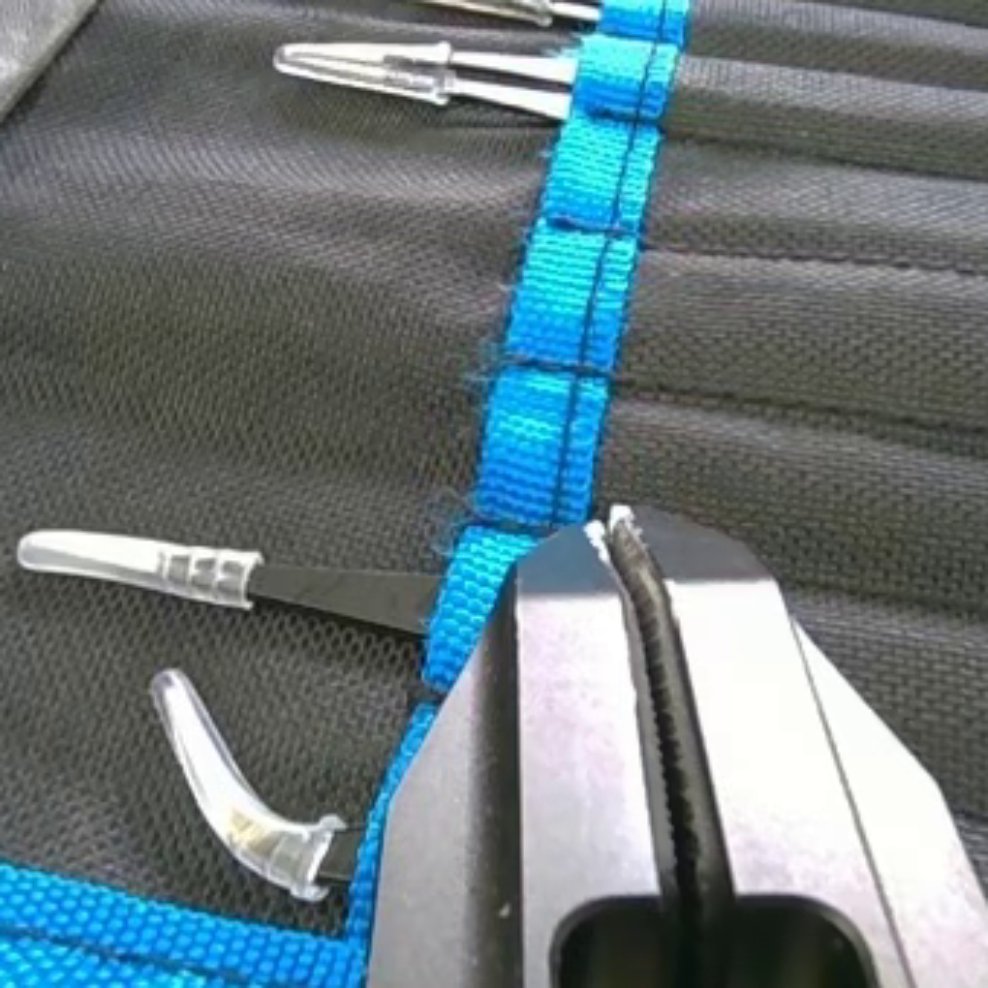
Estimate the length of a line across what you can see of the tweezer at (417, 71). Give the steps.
Real size ≈ 4.4 cm
Edge pixels: (274, 55), (569, 89)
Apparent size = √((569 - 274)² + (89 - 55)²) = 297 px
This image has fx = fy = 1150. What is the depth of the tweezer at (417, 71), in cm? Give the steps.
Distance from the camera = focal length · real size / apparent size = 1150 · 4.4 / 297 = 17.0 cm
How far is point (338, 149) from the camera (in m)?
0.15
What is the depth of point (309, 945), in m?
0.10
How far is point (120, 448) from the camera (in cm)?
13.1
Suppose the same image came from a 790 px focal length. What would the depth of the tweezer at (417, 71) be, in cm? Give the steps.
Distance from the camera = focal length · real size / apparent size = 790 · 4.4 / 297 = 11.7 cm
